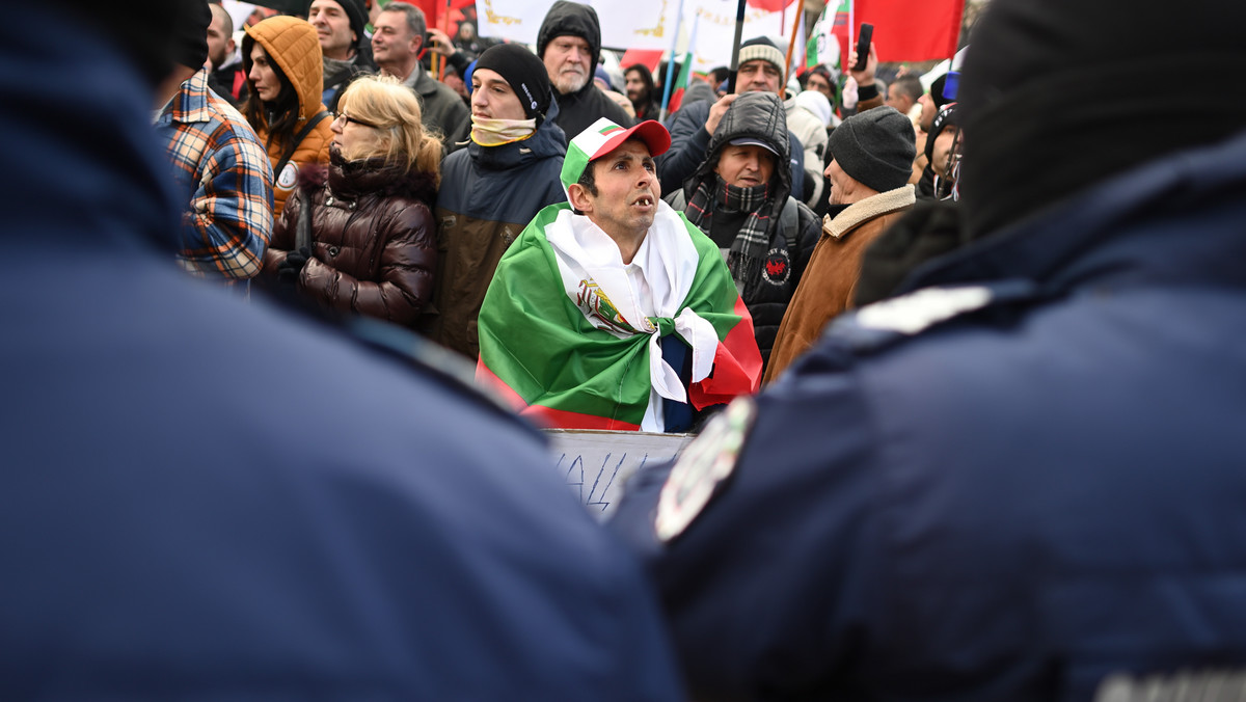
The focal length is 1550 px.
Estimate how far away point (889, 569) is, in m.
1.827
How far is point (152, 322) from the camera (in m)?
1.715
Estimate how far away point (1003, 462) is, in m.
1.816
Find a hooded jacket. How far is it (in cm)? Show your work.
Position in the image: (780, 230)
Opposite edges: (748, 92), (767, 357)
Apparent size = √((767 - 748)² + (357 - 92)²) = 266 px
Physical size ≈ 69.2 cm
Depth = focal length × physical size / apparent size = 1550 × 69.2 / 266 = 403.2 cm
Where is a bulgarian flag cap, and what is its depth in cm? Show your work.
Position in the image: (606, 143)
Opposite edges: (562, 162), (662, 126)
Apparent size = √((662 - 562)² + (162 - 126)²) = 106 px
Physical size ≈ 25.3 cm
Depth = focal length × physical size / apparent size = 1550 × 25.3 / 106 = 370.0 cm
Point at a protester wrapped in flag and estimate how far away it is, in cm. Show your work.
Position in the image: (616, 300)
Opposite edges: (593, 126), (630, 428)
Apparent size = √((630 - 593)² + (428 - 126)²) = 304 px
Physical size ≈ 68.9 cm
Depth = focal length × physical size / apparent size = 1550 × 68.9 / 304 = 351.3 cm
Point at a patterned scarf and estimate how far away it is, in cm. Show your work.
Position in the image: (748, 232)
Opposite edges: (715, 173), (760, 279)
Apparent size = √((760 - 715)² + (279 - 173)²) = 115 px
Physical size ≈ 30.1 cm
Depth = focal length × physical size / apparent size = 1550 × 30.1 / 115 = 405.7 cm
